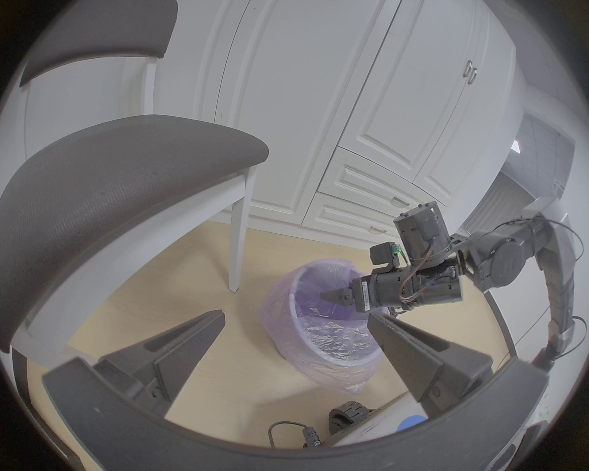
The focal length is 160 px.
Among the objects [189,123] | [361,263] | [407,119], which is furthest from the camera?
[361,263]

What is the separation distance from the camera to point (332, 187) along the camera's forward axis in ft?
1.92

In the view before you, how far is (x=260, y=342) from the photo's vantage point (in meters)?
0.39

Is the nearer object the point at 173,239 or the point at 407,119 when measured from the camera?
the point at 173,239

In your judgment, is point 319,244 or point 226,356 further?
point 319,244

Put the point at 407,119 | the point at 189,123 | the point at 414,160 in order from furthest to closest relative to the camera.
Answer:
the point at 414,160 > the point at 407,119 > the point at 189,123

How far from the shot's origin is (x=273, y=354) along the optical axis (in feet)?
1.23

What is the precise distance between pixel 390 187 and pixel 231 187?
63.5 centimetres

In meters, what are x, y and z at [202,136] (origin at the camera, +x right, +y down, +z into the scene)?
(-0.112, -0.122, 0.159)

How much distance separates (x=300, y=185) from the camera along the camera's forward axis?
577 millimetres

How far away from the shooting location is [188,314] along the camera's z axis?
14.62 inches

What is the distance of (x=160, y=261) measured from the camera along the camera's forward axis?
0.45 m

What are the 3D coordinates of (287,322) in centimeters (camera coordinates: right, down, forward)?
(-1.1, 14.5, 24.3)

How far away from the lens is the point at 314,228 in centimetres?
73.3

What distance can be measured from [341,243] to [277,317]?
0.63 m

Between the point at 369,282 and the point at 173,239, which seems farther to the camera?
the point at 369,282

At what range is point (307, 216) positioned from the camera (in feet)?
2.23

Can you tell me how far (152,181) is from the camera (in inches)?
3.16

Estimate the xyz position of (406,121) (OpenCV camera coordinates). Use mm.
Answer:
(395, -403, 410)

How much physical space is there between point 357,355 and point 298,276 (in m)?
0.18

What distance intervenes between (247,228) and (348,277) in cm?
50.7

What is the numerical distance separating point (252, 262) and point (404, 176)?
716mm

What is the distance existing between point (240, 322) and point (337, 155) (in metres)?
0.62
